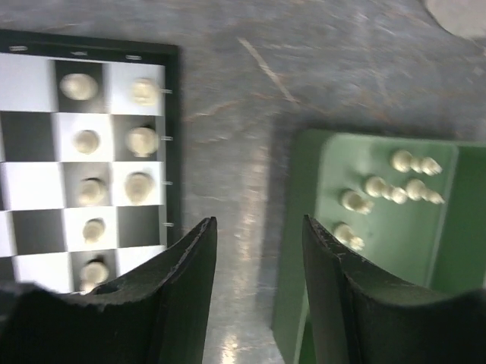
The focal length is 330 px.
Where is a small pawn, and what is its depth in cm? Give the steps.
Position in the image: (353, 201)
Opposite edges: (341, 194), (370, 211)
Span in the image = sqrt((370 - 341)**2 + (211 - 194)**2) = 34 px
Physical span ~ 3.1 cm
Depth = focal length * physical span / span in the image = 330 * 3.1 / 34 = 30.1 cm
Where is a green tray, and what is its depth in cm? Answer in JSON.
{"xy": [429, 239], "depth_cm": 34.4}
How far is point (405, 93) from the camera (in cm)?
29.4
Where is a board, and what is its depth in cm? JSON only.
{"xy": [17, 235], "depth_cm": 21.4}
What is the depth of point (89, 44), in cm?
20.1
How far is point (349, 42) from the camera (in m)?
0.267
